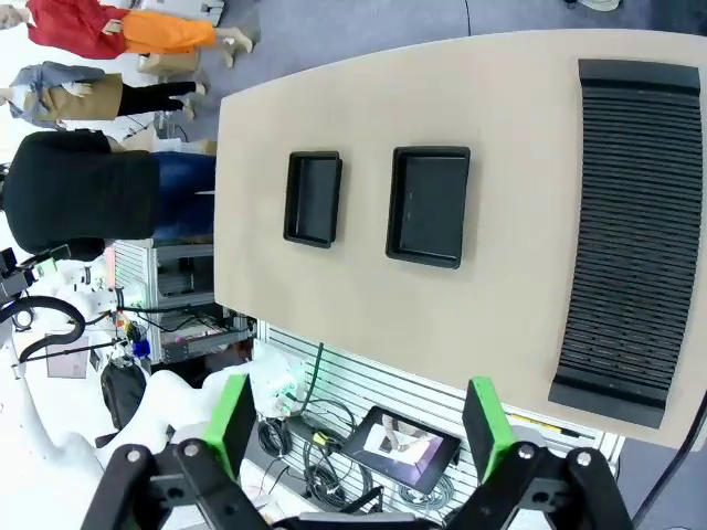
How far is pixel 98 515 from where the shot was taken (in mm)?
66

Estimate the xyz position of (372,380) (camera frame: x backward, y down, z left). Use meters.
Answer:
(-0.949, 0.256, -0.051)

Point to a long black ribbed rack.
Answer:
(624, 221)

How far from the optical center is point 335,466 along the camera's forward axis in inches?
41.85

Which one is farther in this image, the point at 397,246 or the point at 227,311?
the point at 227,311

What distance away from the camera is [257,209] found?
0.942 metres

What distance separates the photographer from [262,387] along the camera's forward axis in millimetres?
1046

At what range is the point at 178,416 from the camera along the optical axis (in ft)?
2.783

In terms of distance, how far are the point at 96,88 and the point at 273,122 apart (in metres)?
2.022

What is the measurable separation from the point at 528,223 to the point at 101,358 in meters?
2.819

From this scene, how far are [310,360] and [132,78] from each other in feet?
10.578

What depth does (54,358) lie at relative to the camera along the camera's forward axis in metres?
2.312

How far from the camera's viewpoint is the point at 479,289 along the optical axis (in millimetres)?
609

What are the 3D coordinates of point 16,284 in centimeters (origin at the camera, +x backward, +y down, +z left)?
(-47.8, 1.3, 54.9)

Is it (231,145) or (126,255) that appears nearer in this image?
(231,145)

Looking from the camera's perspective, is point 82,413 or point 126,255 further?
point 82,413

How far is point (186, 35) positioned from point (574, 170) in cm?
253.5

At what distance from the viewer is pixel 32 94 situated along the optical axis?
169.1 cm
